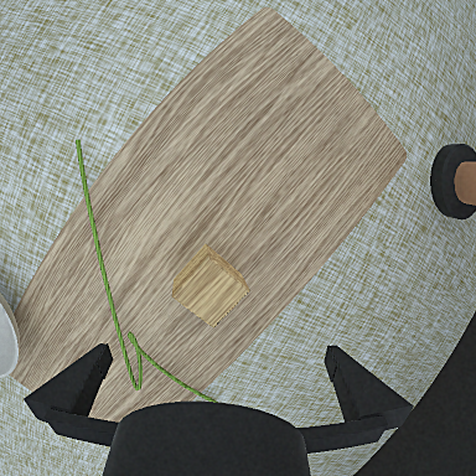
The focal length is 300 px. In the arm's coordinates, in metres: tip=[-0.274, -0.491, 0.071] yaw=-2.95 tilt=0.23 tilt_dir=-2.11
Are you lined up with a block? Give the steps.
Block: pixel (210, 286)
Where the gripper would land: (204, 291)
Error right in the image ≈ 0.004 m
Error up in the image ≈ 0.003 m
Image right, in the arm's axes = (cos(yaw), sin(yaw)) = (cos(-2.95), sin(-2.95)) = (-0.982, -0.190)
Image up, in the arm's axes = (-sin(yaw), cos(yaw)) = (0.190, -0.982)
Move = error right × image right + error up × image up = 0.004 × (-0.982, -0.190) + 0.003 × (0.190, -0.982) = (-0.003, -0.004) m
Target = tip + move = (-0.274, -0.491) + (-0.003, -0.004) = (-0.277, -0.495) m
Length of the move = √((-0.003)² + (-0.004)²) = 0.005 m
Lined up (within 0.02 m)? 0.005 < 0.02, so yes
